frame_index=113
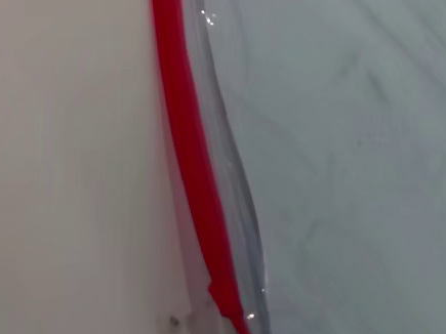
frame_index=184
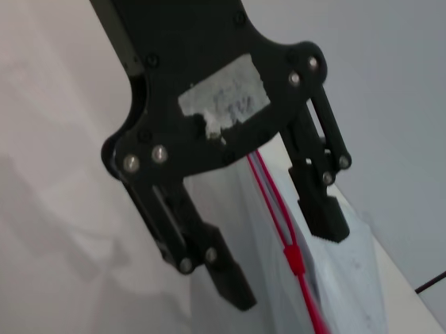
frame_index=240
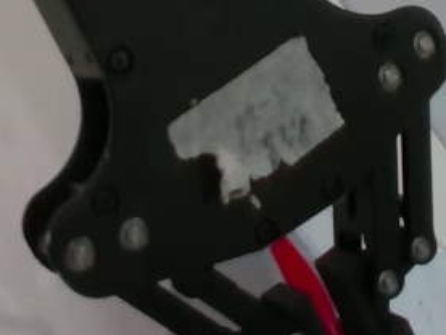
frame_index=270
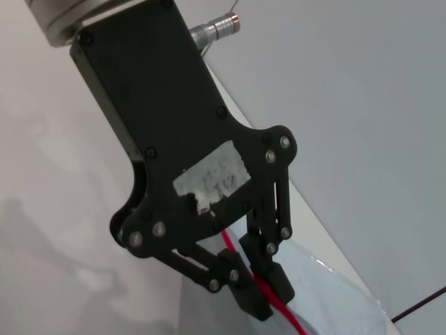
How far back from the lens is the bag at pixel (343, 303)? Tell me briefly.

Around 16.4 inches.

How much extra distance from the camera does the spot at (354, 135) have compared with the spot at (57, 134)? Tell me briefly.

4.1 inches farther.

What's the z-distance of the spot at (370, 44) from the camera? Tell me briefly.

Depth: 16.8 inches.

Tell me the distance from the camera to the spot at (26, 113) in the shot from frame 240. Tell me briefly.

Maybe 13.6 inches.

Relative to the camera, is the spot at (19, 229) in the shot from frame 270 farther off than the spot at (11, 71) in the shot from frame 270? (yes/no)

no

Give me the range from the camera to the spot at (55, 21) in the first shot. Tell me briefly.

About 8.2 inches.

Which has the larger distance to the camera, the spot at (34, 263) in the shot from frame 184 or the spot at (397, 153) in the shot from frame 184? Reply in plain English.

The spot at (397, 153) in the shot from frame 184, by depth.

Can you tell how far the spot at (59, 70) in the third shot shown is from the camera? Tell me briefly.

14.4 inches.

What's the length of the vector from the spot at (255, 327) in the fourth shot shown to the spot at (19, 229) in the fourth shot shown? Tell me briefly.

Around 6.9 inches, point to point.

